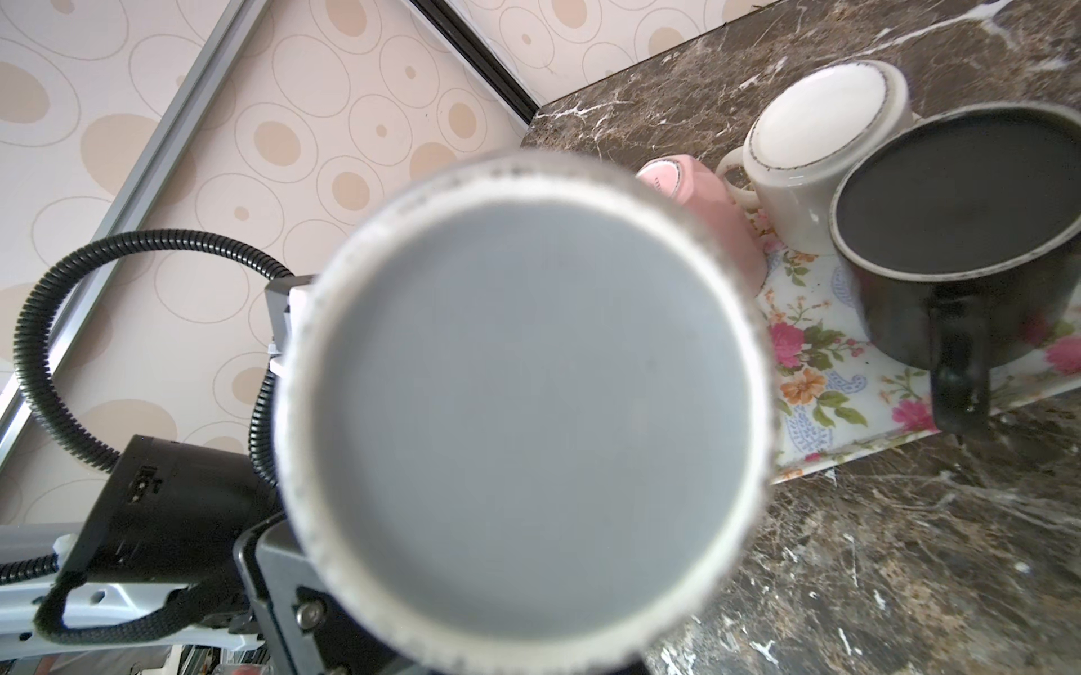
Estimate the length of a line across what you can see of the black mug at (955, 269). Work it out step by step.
Actual size ≈ 12.9 cm
Edge pixels: (955, 110), (955, 432)
Size in the image = 432 − 110 = 322 px
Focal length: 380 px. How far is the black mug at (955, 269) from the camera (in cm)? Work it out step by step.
Depth = focal length × actual size / size in the image = 380 × 12.9 / 322 = 15.2 cm
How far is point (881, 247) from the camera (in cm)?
16.5
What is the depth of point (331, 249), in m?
0.638
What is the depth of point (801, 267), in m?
0.279
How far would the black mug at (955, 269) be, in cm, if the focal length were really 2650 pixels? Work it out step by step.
Depth = focal length × actual size / size in the image = 2650 × 12.9 / 322 = 106.2 cm
